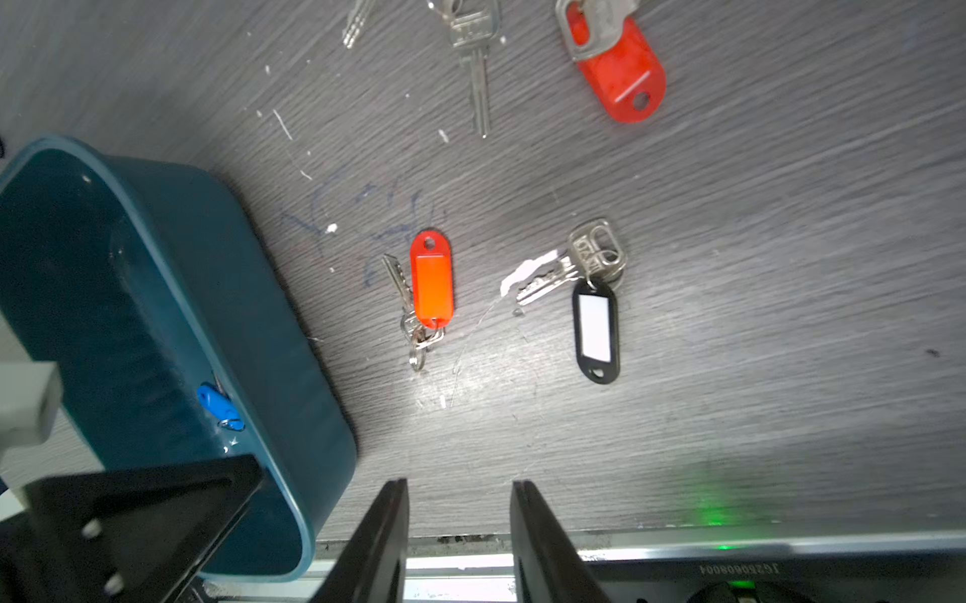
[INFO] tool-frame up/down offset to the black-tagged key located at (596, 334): 0.4 centimetres up
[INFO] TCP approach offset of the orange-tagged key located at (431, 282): 10.3 centimetres
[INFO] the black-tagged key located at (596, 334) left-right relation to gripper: Right
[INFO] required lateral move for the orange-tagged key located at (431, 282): Left
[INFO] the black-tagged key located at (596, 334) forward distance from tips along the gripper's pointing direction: 7.4 centimetres
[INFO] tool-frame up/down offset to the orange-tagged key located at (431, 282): 1.6 centimetres up
